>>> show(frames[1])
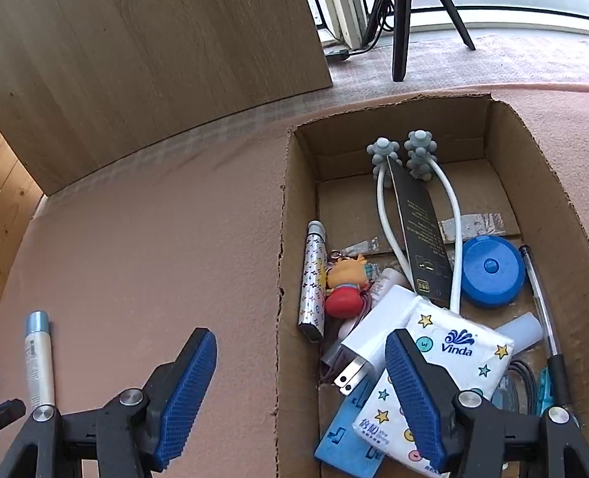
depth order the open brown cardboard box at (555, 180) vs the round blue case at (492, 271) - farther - The round blue case
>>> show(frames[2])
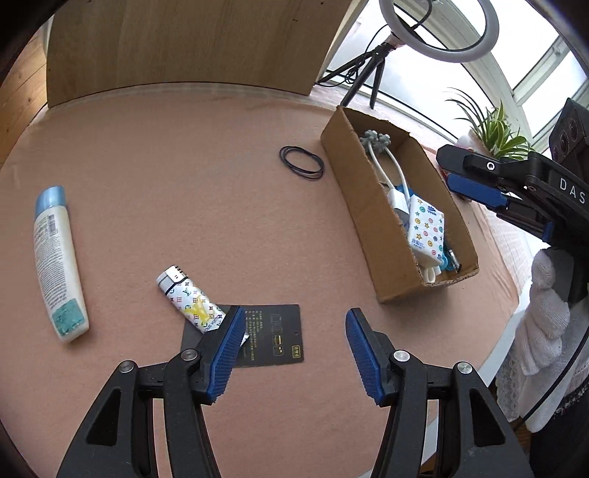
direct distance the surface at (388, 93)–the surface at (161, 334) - 80.1 cm
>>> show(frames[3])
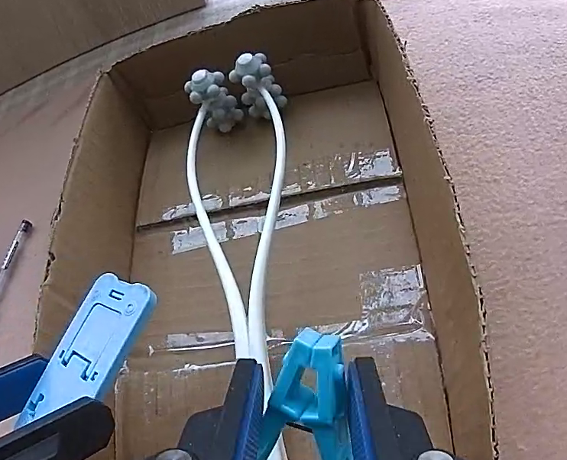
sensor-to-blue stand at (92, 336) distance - 15.5 cm
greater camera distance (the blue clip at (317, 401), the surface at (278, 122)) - The surface at (278, 122)
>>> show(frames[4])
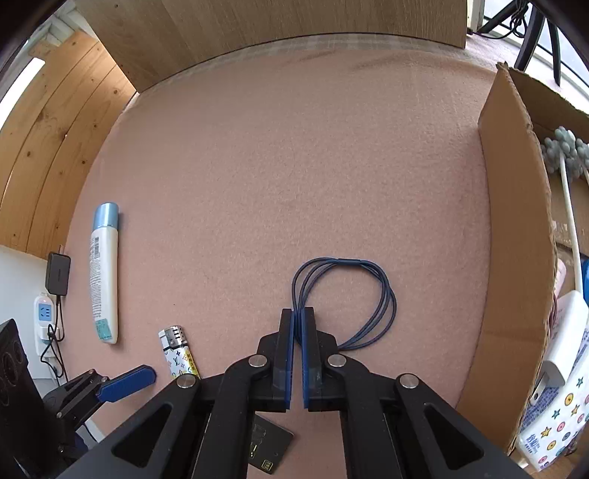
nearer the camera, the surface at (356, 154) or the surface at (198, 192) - The surface at (356, 154)
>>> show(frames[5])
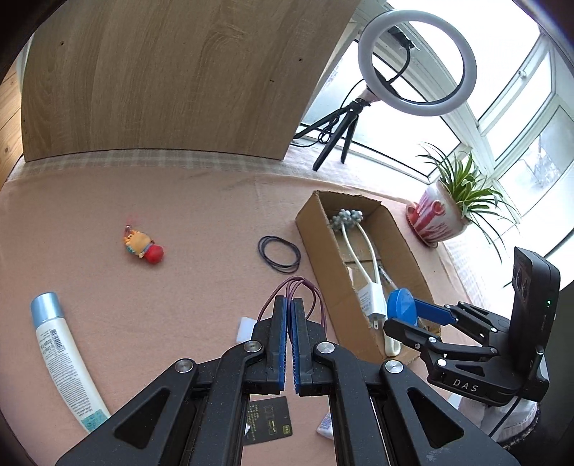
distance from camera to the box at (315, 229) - 29.4 cm
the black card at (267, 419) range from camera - 17.1 cm
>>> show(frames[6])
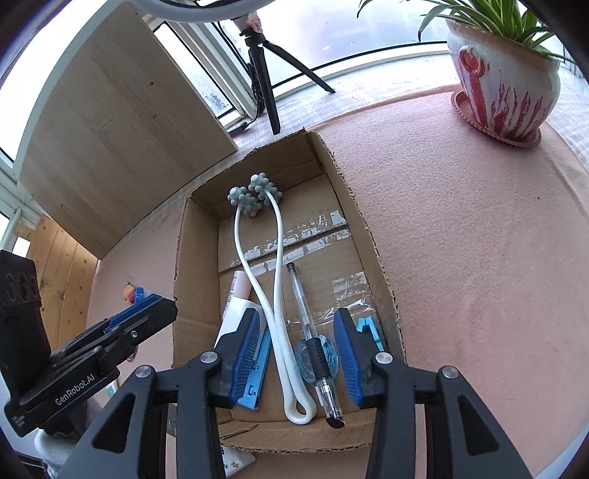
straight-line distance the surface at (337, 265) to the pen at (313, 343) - 7.7 cm
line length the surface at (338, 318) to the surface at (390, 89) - 39.7 cm
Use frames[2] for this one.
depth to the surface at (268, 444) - 13.0 cm
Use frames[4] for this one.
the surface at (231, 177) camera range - 16.5 cm
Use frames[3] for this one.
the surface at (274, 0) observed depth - 37.1 cm
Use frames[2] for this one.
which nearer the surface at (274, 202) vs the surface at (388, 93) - The surface at (274, 202)
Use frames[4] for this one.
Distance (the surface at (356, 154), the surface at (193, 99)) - 21.9 cm
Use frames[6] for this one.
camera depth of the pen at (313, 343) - 15.1 cm
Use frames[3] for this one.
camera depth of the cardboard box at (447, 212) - 16.0 cm
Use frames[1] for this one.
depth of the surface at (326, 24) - 42.0 cm
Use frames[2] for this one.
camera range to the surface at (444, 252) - 27.7 cm
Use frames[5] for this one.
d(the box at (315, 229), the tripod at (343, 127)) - 27.7 cm
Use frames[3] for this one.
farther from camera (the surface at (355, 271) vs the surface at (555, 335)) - The surface at (355, 271)
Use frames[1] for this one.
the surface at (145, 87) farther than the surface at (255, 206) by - 6.9 cm
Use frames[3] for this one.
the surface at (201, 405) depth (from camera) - 20.5 cm
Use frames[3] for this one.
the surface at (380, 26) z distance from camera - 22.6 cm
